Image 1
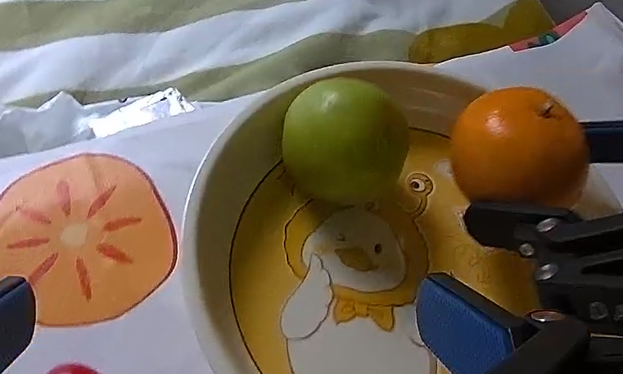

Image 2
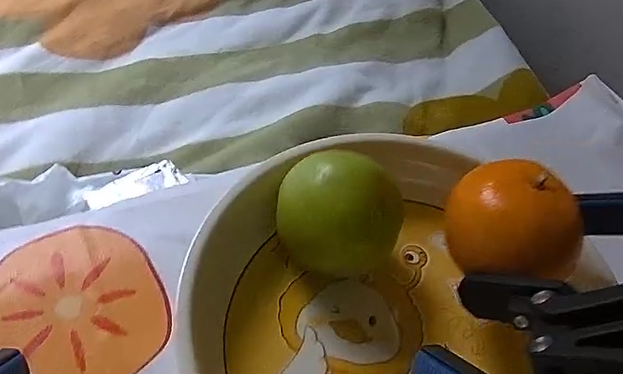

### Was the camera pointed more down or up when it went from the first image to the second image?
up

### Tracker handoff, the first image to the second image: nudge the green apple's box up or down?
down

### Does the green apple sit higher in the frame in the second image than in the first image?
no

